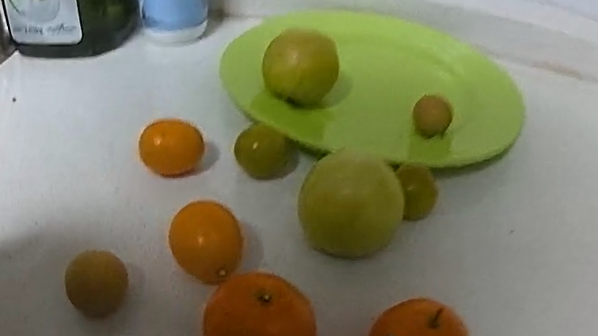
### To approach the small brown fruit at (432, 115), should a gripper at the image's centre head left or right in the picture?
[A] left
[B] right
[B]

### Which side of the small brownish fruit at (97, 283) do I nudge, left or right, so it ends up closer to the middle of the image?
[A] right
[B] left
[B]

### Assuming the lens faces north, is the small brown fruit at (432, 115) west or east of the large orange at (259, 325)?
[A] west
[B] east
[B]

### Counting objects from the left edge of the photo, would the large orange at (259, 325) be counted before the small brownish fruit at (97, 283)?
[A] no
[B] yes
[A]

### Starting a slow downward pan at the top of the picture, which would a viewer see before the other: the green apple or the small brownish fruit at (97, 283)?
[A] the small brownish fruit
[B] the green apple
[B]

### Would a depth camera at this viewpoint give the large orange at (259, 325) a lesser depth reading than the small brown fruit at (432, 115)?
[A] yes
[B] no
[A]

